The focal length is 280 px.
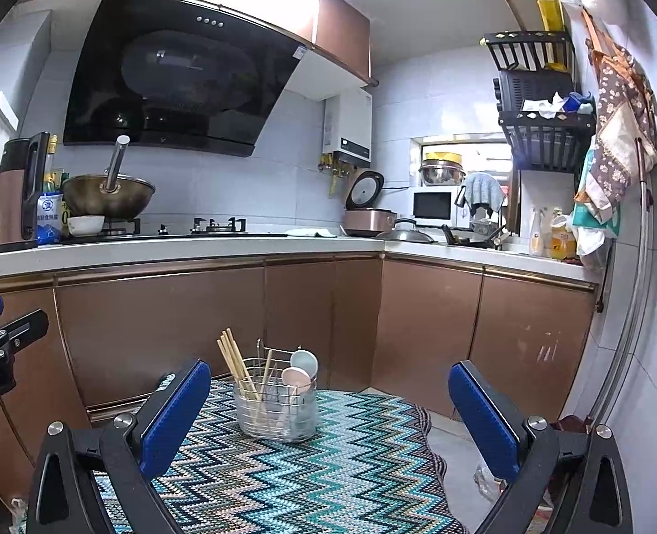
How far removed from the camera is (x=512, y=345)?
0.827 m

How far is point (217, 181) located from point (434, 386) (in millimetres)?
1327

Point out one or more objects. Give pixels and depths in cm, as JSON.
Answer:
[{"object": "caddy", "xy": [277, 407], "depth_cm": 41.0}]

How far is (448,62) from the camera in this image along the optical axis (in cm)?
137.4

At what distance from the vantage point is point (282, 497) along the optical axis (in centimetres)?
29.6

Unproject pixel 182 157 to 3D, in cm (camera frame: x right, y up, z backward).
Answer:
(-63.5, 48.6, -104.1)

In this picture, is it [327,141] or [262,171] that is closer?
[262,171]

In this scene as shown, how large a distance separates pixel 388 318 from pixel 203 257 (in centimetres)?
84.2

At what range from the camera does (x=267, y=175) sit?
4.508 feet

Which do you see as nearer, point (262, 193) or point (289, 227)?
point (262, 193)

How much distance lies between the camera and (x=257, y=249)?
0.745 meters

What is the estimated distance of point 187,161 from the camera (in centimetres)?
106.4

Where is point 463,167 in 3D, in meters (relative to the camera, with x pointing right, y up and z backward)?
(0.826, 0.617, -1.504)

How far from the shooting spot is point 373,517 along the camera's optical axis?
0.858ft

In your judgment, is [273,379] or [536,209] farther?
[536,209]

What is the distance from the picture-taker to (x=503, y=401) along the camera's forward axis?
0.257 feet

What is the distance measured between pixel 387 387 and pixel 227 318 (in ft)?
2.852

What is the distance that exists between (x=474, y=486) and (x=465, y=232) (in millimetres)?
1243
